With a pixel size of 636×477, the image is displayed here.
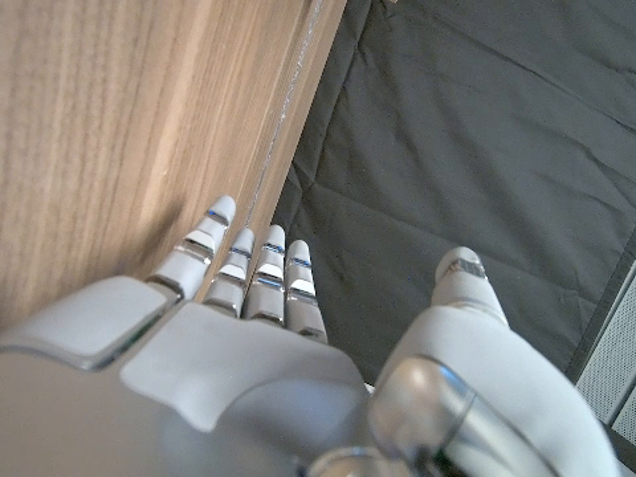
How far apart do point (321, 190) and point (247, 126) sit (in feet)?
1.336

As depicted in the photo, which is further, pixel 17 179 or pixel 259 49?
pixel 259 49

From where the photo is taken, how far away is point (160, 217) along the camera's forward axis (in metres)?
0.169

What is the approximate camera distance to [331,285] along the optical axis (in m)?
0.691

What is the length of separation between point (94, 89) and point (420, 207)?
65.9 cm

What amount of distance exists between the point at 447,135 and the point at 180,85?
64.5 centimetres

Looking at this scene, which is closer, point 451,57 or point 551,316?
point 451,57

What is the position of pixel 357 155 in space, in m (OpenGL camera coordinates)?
(0.084, 0.168, -0.662)

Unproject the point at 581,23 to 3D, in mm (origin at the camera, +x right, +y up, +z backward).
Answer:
(554, 420, -671)

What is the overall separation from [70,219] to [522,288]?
2.747 feet

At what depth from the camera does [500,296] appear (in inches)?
27.99

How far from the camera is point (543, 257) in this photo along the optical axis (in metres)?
0.707

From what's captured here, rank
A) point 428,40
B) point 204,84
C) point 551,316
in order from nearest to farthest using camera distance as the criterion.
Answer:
point 204,84
point 428,40
point 551,316

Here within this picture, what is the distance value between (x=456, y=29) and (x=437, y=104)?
142mm

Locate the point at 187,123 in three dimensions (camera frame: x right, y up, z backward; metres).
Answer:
(-0.073, 0.059, -0.162)

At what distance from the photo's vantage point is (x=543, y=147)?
686 millimetres

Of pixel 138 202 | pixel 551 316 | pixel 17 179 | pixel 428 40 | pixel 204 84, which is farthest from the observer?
pixel 551 316

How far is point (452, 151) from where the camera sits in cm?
67.3

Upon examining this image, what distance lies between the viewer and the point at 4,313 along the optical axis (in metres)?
0.090

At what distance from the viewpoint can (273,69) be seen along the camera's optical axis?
0.931 feet

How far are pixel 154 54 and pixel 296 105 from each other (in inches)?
14.52

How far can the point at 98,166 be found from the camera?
0.109 metres

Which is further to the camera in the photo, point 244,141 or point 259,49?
point 244,141
